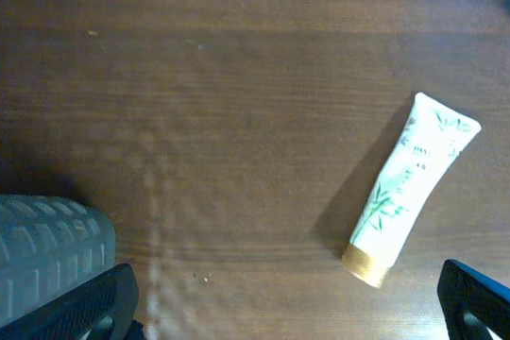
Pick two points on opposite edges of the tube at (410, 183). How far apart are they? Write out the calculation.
Actual size ≈ 21.3 cm
Endpoints: (361, 279), (449, 109)
Size in pixels = √((449 − 361)² + (279 − 109)²) = 191 px
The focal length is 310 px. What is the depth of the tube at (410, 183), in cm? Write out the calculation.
Distance from the camera = focal length × actual size / size in pixels = 310 × 21.3 / 191 = 34.6 cm
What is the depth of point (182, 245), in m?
0.35
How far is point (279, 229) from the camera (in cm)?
35.2
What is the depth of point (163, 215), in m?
0.35
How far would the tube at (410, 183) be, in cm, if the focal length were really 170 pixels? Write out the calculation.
Distance from the camera = focal length × actual size / size in pixels = 170 × 21.3 / 191 = 19.0 cm
